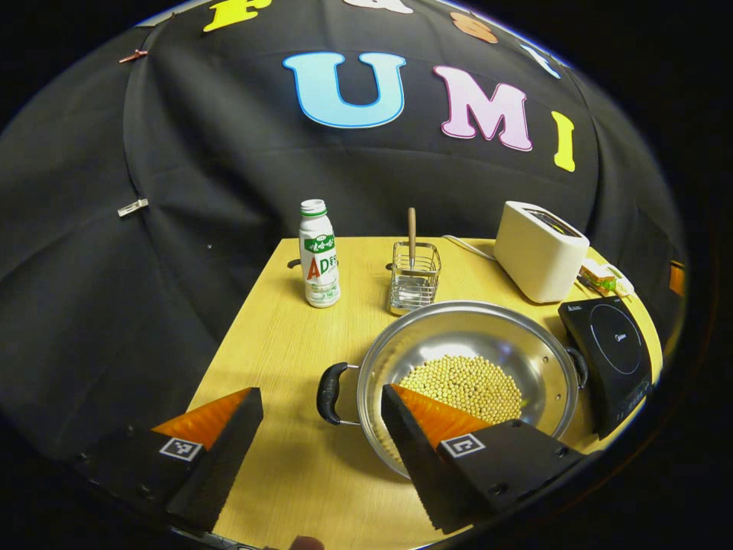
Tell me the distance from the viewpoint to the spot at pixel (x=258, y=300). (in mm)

410

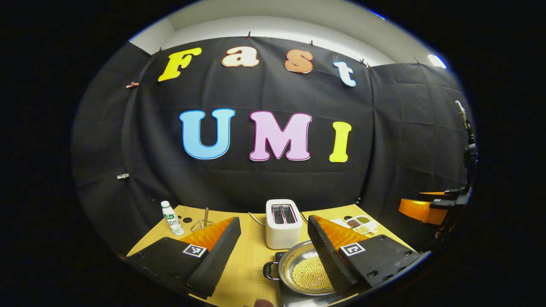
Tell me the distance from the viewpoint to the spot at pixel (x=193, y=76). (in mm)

583

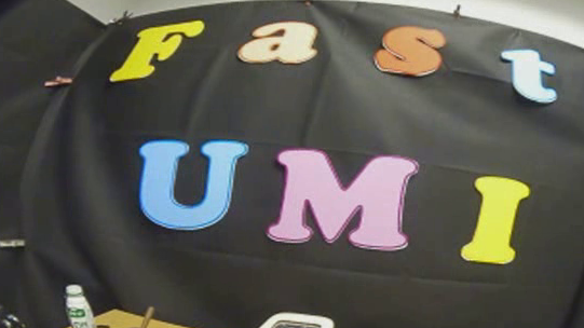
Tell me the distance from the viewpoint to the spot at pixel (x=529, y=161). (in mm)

733

